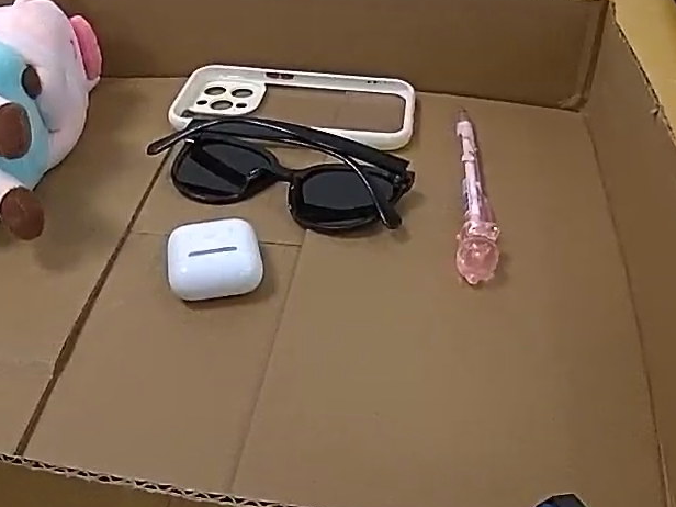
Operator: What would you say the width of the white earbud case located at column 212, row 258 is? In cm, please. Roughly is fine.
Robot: About 5 cm across.
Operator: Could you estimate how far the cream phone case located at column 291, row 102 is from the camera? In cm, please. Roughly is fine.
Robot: Approximately 43 cm.
